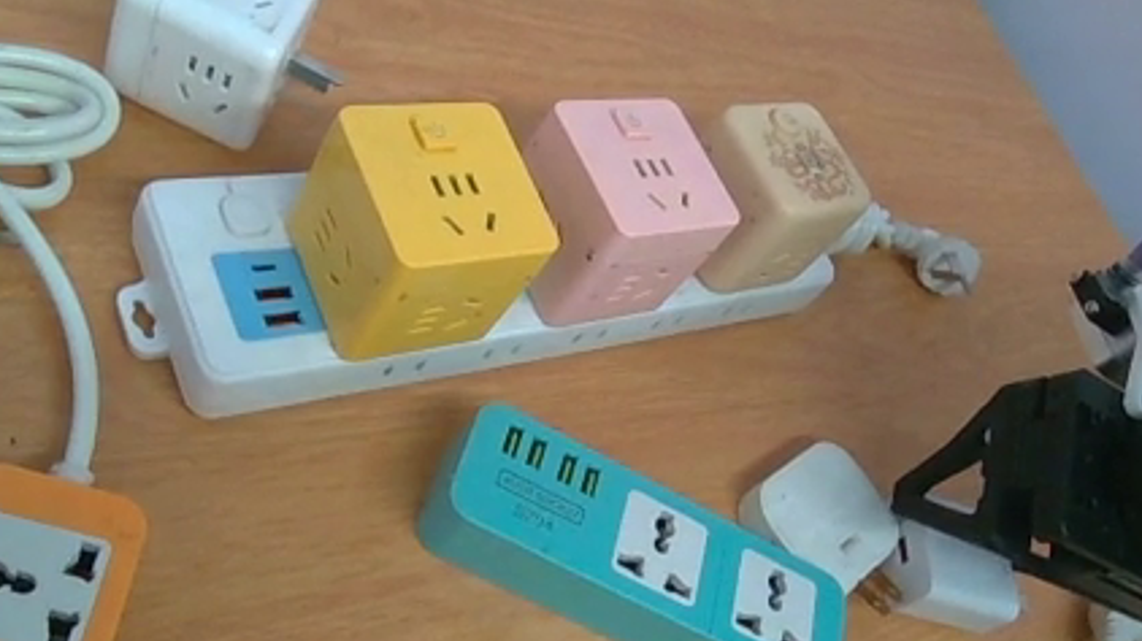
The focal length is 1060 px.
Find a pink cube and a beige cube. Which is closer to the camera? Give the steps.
Pink cube: pixel (640, 204), depth ~ 36.3 cm
Beige cube: pixel (796, 187), depth ~ 41.0 cm
Compare the depths: 36.3 < 41.0
Closer: pink cube
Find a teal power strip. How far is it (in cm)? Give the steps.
Location: (531, 512)
Edge pixels: (608, 634), (677, 496)
Size in pixels = sqrt((677 - 608)**2 + (634 - 496)**2) = 154 px
Actual size ~ 5.5 cm
Distance from the camera = focal length * actual size / size in pixels = 1060 * 5.5 / 154 = 37.9 cm
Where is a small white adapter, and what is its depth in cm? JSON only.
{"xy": [215, 6], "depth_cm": 36.0}
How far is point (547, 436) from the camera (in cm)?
37.2
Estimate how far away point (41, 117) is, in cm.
35.5
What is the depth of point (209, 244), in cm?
34.6
